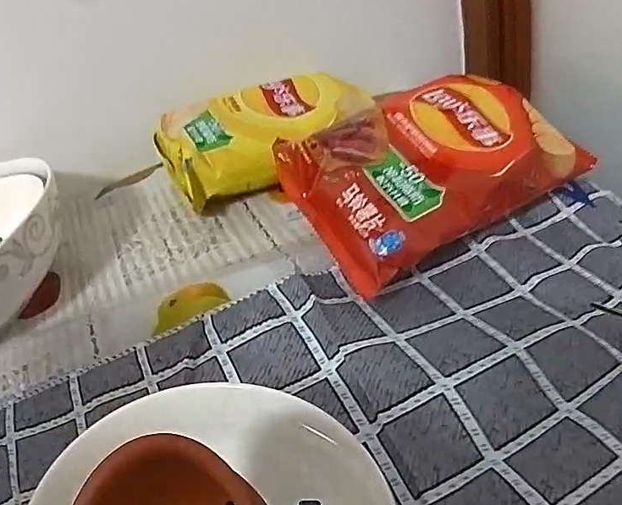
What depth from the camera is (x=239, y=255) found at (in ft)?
1.09

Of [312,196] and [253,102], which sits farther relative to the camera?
[253,102]

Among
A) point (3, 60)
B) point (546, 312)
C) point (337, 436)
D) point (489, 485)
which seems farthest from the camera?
point (3, 60)

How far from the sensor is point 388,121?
0.31 metres

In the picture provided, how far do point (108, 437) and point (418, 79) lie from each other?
0.50 metres

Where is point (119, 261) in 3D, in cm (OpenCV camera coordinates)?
(-13.2, 0.3, 34.8)

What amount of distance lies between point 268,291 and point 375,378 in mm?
85

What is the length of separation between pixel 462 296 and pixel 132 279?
0.678 ft

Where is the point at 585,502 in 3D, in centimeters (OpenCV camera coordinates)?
(10.7, 8.7, 16.1)

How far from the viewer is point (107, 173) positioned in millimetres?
451

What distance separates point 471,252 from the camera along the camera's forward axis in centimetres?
30.8

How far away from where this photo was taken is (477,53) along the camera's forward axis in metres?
0.53

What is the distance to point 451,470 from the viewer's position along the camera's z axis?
0.19 metres

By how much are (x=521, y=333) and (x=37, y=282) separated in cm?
28.6

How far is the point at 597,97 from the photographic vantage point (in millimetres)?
448

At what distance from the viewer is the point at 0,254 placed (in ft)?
0.86

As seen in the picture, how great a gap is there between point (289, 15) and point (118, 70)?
0.529ft

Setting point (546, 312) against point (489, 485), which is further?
point (546, 312)

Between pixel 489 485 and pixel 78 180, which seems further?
pixel 78 180

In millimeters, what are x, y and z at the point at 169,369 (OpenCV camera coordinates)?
(-72, 58, 254)

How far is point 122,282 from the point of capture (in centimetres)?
32.9

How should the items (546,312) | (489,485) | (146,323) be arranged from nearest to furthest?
(489,485), (546,312), (146,323)

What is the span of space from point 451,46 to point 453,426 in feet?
1.53
